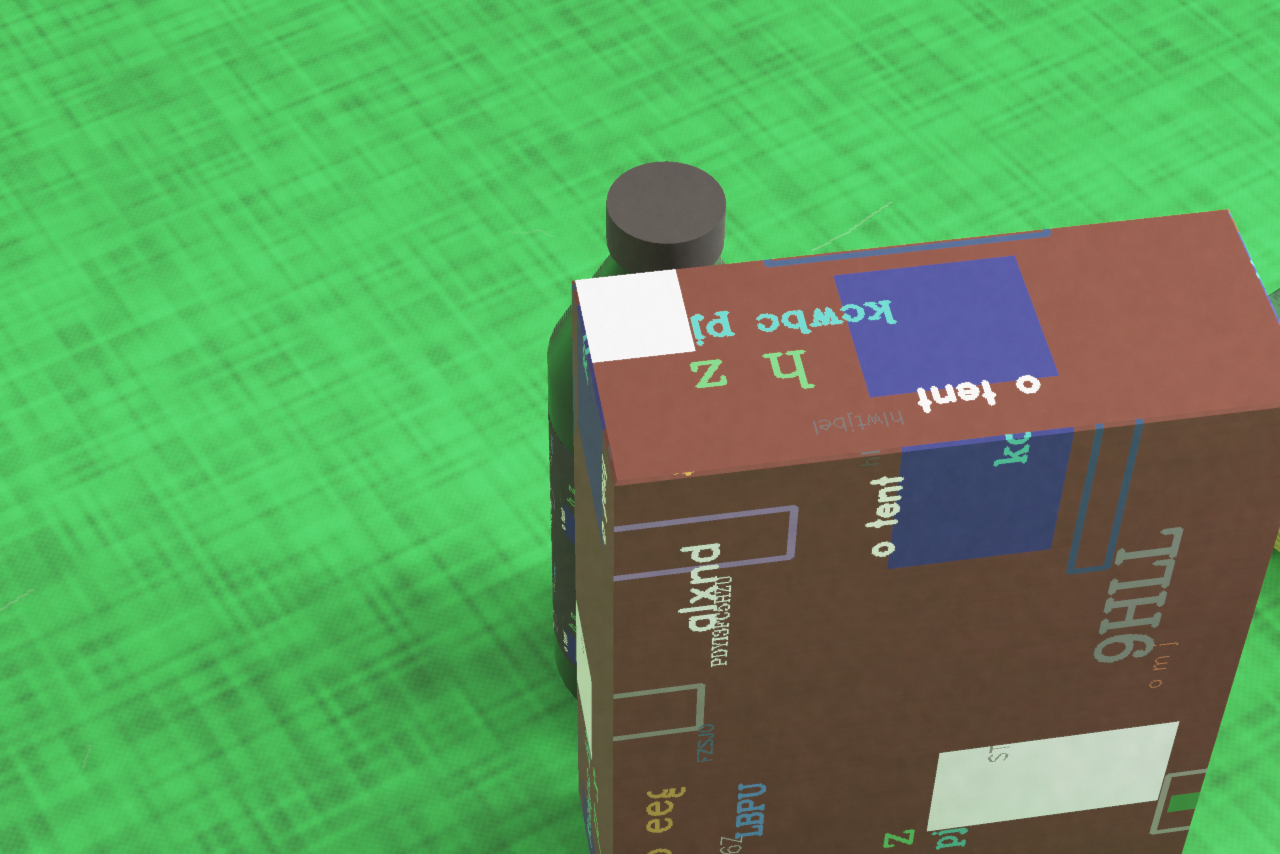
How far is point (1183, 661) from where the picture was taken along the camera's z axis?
64.4cm

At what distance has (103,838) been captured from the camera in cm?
74.3

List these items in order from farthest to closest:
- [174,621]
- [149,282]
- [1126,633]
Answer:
[149,282], [174,621], [1126,633]

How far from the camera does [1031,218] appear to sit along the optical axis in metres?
0.917

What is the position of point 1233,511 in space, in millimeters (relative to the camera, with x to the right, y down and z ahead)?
(136, 19, 602)

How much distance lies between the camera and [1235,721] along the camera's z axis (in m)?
0.774

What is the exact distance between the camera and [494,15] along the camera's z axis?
3.242 ft

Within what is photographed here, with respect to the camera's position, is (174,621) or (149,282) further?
(149,282)

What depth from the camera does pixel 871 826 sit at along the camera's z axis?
0.677 meters

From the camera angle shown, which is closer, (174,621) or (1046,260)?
(1046,260)

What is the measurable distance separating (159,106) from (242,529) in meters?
0.205

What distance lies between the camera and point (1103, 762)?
2.206ft

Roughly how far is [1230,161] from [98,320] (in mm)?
402

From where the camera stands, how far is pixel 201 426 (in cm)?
84.8

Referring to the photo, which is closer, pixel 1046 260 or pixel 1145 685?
pixel 1046 260

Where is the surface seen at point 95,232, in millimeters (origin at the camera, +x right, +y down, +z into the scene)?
(-189, -67, 908)

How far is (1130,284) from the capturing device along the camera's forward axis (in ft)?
1.970

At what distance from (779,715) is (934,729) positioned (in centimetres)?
4.2

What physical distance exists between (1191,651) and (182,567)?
0.324 metres

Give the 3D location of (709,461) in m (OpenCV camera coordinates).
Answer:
(0.015, 0.007, 0.563)

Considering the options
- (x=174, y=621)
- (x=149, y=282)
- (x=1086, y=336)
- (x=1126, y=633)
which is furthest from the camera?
(x=149, y=282)

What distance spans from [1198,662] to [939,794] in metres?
0.075
